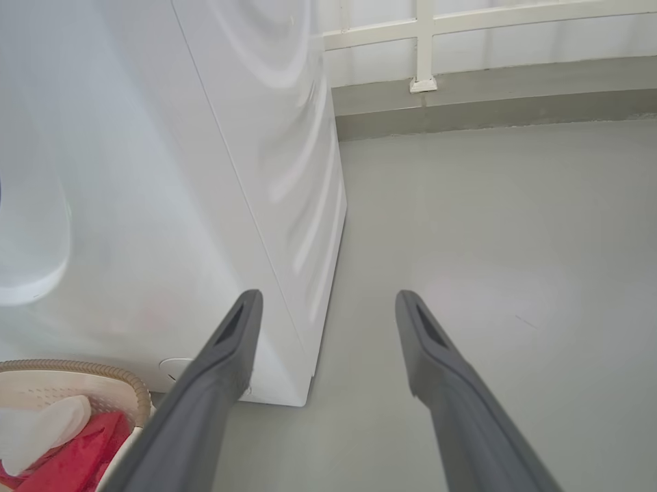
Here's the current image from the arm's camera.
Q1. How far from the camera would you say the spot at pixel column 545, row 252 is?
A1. 21.3 inches or so.

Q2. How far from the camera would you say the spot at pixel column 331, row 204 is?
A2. 21.7 inches or so.

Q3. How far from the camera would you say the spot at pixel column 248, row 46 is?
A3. 10.1 inches or so.

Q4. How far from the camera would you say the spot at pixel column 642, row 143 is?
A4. 28.3 inches or so.

